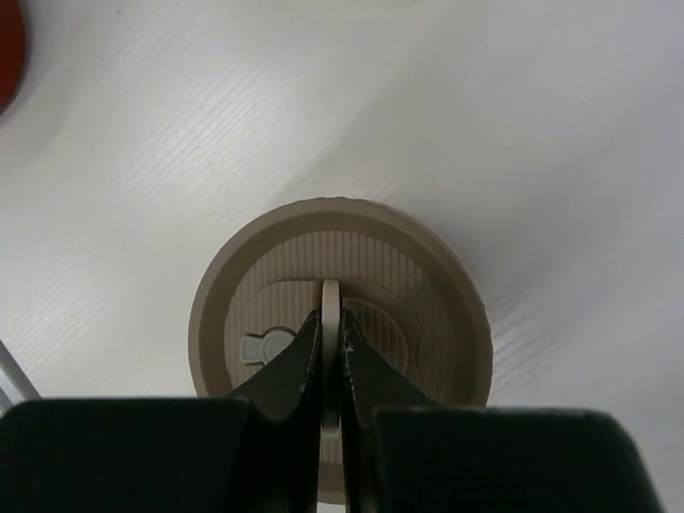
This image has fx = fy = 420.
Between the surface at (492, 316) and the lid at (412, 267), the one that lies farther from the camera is the surface at (492, 316).
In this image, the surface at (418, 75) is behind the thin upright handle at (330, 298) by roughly 2 inches.
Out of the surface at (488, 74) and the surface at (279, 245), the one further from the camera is the surface at (488, 74).
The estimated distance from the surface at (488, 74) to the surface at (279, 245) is 5 inches.
